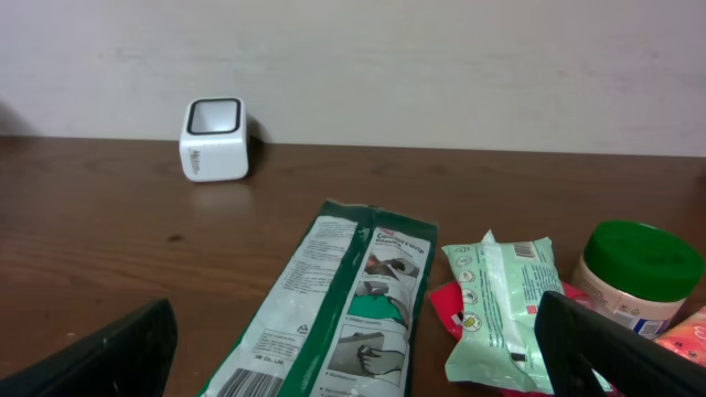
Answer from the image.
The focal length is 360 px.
Input: How broad is the scanner (m)?
Output: Approximately 0.086 m.
Input: camera to the scanner distance pls
Use m.
Output: Estimated at 0.465 m.
